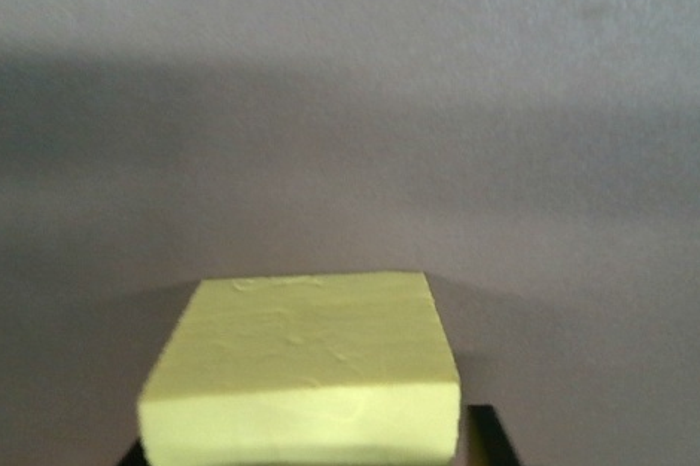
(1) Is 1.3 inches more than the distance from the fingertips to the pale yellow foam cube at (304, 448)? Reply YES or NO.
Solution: NO
